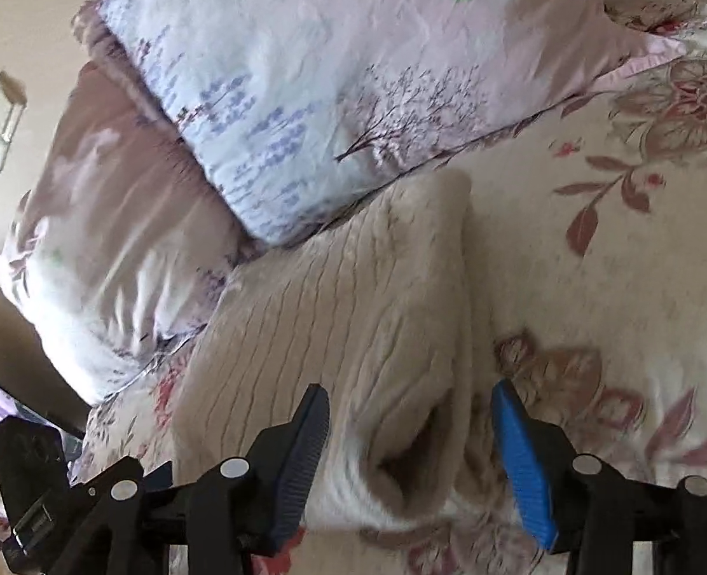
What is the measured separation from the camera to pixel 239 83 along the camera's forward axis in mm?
291

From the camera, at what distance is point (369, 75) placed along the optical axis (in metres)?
0.267

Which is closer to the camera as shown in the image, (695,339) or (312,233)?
(695,339)

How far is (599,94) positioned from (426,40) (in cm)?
14.8

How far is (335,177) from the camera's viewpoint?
0.335m

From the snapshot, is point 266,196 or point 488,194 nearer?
point 488,194

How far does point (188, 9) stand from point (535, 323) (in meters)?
0.359

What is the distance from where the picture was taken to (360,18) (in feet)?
0.778

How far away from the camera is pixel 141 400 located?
49.1 cm

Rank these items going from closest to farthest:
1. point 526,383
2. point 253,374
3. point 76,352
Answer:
point 526,383, point 253,374, point 76,352

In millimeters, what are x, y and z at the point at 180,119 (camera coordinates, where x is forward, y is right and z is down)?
(338, -176, -163)

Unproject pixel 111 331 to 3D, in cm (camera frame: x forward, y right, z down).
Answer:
(44.3, -32.0, 5.4)

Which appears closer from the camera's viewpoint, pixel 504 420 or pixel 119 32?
pixel 504 420

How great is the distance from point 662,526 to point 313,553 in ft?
0.609

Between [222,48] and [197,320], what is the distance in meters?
0.291

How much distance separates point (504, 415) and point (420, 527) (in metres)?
0.091

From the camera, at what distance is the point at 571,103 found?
0.260 meters

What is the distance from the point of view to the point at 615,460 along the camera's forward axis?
0.390ft

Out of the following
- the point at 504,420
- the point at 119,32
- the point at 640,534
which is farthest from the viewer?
the point at 119,32

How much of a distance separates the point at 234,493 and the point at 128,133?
1.345ft

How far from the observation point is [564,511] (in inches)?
2.39

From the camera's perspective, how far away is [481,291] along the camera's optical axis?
0.708 feet

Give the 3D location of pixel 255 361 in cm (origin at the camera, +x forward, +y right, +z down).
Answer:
(25.3, -6.5, 4.8)
